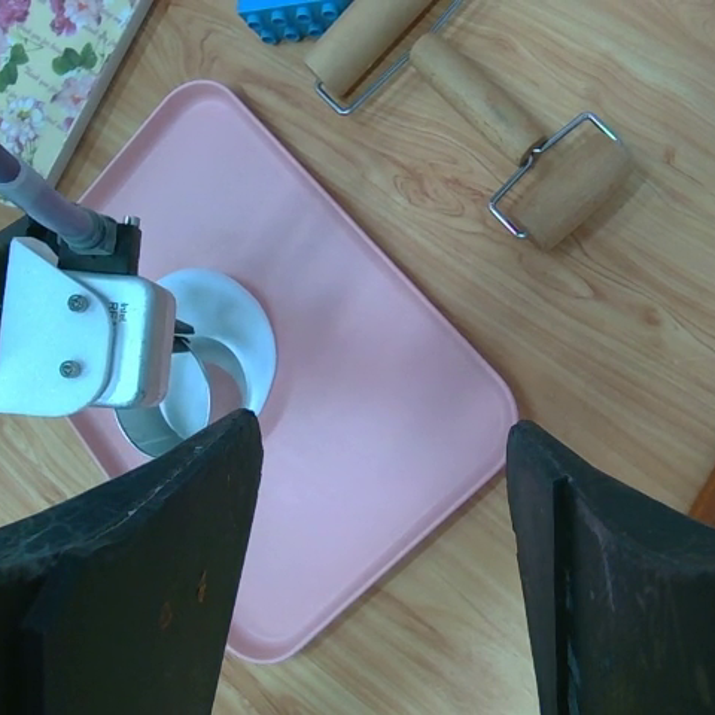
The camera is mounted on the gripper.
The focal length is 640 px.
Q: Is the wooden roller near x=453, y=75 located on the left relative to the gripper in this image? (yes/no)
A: No.
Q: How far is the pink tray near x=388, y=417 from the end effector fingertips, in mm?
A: 209 mm.
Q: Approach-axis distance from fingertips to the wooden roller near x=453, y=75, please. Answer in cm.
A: 25.4 cm.
